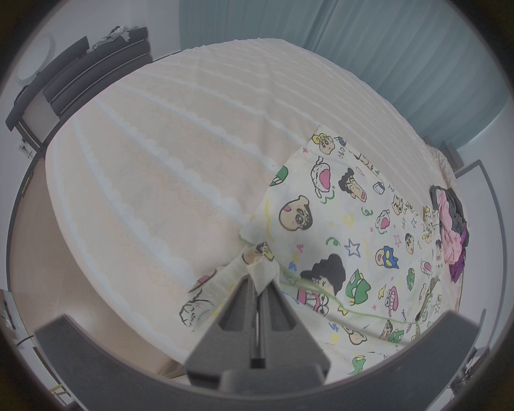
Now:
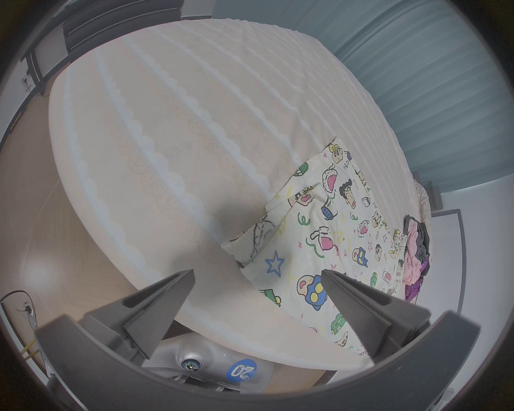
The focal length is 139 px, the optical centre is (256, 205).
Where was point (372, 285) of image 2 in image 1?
[410, 284]
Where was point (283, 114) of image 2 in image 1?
[247, 122]
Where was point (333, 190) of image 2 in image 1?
[330, 188]
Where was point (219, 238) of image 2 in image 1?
[190, 279]
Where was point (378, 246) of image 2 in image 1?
[408, 235]
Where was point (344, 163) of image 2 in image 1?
[339, 151]
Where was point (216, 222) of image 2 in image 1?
[184, 262]
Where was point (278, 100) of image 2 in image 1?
[241, 109]
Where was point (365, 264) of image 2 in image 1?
[395, 265]
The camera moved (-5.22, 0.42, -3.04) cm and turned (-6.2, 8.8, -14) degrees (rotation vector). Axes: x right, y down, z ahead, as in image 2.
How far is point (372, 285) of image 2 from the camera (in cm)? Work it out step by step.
Match in image 1: (410, 284)
Lens distortion: too large to triangulate
Depth ≈ 24.1 cm
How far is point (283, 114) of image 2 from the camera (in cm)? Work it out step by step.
Match in image 1: (247, 122)
Lens distortion: too large to triangulate
Depth ≈ 20.4 cm
